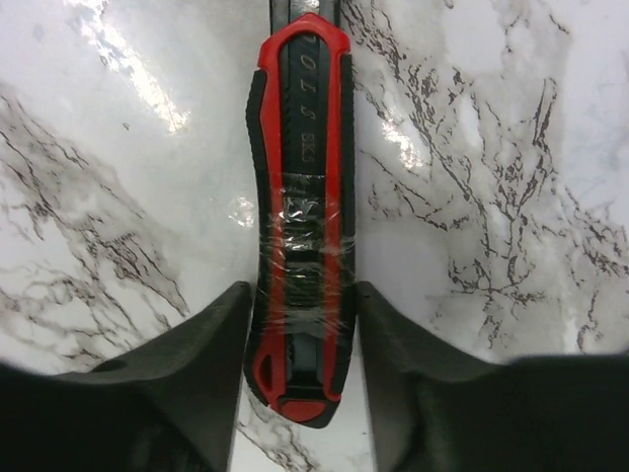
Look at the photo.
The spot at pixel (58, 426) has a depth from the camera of 0.046 m.
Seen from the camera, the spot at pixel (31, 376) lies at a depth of 0.041 m.
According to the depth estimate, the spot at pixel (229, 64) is 0.131 m from the camera.
